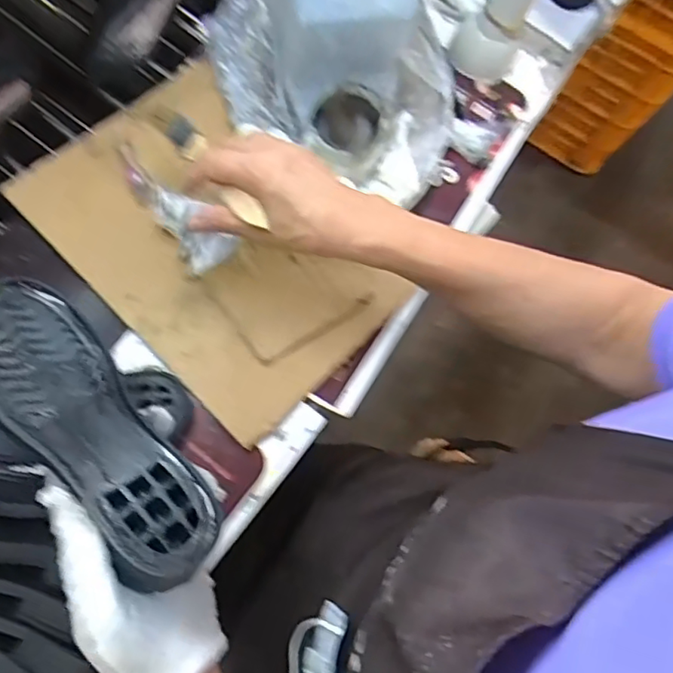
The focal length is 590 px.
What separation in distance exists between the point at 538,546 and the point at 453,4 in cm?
61.3

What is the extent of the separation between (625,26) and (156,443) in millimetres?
1335

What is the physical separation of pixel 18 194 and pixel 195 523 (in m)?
0.365

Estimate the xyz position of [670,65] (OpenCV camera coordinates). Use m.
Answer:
(0.658, -0.548, 1.329)

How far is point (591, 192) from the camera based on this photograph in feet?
5.357

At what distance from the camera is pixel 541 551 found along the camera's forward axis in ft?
0.878

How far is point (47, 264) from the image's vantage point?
480mm

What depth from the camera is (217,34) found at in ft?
1.830

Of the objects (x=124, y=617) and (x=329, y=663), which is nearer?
(x=124, y=617)

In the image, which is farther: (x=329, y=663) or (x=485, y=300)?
(x=485, y=300)

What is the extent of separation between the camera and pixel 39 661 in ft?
1.138

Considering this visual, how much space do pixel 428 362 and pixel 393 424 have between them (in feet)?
0.605

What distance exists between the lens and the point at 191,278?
493mm

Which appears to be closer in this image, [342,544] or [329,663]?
[329,663]

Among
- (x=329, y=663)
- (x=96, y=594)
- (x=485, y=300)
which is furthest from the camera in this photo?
(x=485, y=300)

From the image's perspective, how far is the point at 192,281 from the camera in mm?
493

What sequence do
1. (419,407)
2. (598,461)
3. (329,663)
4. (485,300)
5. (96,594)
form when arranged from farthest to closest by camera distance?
(419,407), (485,300), (329,663), (598,461), (96,594)

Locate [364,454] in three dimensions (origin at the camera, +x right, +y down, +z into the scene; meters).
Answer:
(0.023, 0.122, 0.614)

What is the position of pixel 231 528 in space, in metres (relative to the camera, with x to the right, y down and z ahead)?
(-0.086, 0.152, 0.451)

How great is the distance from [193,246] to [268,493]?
215 mm

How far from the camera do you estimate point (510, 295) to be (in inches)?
16.96

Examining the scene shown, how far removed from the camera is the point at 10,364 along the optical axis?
29.8 centimetres

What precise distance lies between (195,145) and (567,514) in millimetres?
335
